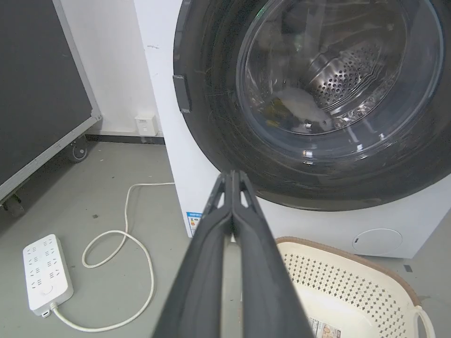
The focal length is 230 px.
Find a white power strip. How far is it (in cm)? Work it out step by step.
Location: (50, 290)
Edges: (26, 281), (67, 270)
Size in the image = √((67 - 26)² + (281 - 270)²) = 42 px
True size ≈ 11.0 cm
Distance = focal length × true size / size in the image = 230 × 11.0 / 42 = 60.2 cm
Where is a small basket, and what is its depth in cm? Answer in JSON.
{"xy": [359, 299], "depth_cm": 50.2}
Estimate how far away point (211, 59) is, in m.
0.354
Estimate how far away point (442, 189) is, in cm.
44.2
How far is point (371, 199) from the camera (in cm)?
42.0
